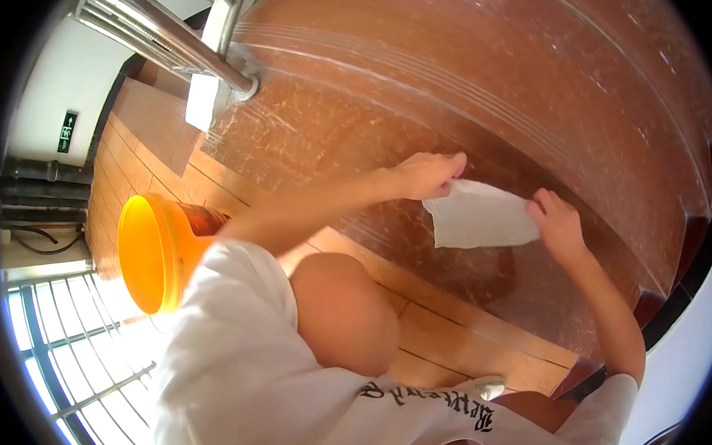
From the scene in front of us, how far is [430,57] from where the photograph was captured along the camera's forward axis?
36.9 cm

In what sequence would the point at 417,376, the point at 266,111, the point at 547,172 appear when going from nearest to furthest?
the point at 547,172, the point at 266,111, the point at 417,376

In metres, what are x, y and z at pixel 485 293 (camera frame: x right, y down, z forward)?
(0.304, 0.170, 0.500)

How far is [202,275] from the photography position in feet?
0.669

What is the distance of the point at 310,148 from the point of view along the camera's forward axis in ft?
1.858

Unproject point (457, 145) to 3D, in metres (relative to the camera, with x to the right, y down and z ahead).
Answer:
(0.231, -0.179, 0.506)

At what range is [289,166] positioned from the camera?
0.577 meters

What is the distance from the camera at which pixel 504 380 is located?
0.614 metres

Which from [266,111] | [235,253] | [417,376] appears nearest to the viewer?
[235,253]

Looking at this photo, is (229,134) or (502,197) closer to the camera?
(502,197)

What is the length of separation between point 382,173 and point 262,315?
270mm

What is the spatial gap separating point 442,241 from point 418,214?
0.079 meters

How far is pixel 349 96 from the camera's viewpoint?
54.6 centimetres

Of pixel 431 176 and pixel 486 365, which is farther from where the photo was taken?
pixel 486 365

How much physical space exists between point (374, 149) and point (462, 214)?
9.59 inches

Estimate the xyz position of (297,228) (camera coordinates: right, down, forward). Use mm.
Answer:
(-83, 8, 340)

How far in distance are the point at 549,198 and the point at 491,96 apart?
0.210m

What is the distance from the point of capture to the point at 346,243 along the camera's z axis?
753mm

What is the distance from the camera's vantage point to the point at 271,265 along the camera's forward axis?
0.247 meters

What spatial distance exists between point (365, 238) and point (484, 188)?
0.904 feet

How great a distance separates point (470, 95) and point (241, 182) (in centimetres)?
76.5

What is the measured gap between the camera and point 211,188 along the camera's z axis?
825 mm

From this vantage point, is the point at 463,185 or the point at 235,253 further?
the point at 463,185
